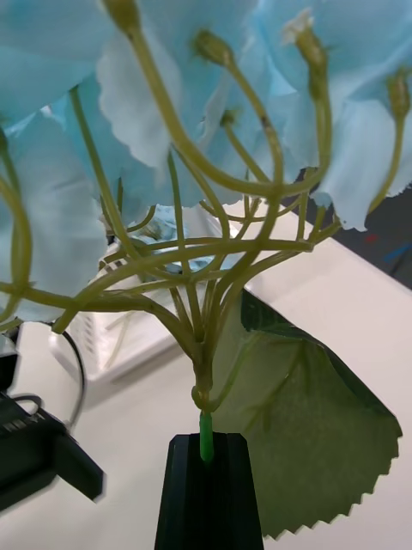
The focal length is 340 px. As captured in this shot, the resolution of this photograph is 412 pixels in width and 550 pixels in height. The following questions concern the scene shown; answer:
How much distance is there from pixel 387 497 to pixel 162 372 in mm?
361

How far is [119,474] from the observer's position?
47.5cm

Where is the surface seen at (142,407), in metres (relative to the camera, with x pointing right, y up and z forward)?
(-0.097, -0.214, 0.547)

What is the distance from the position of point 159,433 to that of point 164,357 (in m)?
0.14

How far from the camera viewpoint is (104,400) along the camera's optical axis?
1.955 feet

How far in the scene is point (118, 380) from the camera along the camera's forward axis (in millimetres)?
616

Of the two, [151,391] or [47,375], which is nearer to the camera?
[151,391]

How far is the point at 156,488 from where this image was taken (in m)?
0.44

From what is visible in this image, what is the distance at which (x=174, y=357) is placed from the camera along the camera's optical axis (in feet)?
1.96

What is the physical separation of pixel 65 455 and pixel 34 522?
1.098 ft

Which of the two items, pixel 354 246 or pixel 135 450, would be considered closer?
pixel 135 450

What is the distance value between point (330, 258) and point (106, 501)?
523mm

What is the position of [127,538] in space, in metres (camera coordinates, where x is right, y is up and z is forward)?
(-0.091, -0.321, 0.408)

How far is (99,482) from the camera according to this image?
257 mm

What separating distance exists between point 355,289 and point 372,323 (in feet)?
0.24

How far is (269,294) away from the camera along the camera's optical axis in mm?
614

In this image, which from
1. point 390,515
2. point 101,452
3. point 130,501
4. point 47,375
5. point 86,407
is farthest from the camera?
point 47,375

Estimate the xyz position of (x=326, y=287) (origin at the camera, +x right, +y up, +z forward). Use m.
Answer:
(0.210, -0.019, 0.566)

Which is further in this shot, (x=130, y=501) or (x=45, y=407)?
(x=45, y=407)

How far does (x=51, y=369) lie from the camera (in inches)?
28.78

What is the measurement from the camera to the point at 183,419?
1.633ft

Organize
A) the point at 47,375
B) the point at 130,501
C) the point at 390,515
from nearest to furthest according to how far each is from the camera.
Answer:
the point at 390,515 → the point at 130,501 → the point at 47,375

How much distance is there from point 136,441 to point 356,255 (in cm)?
47.3
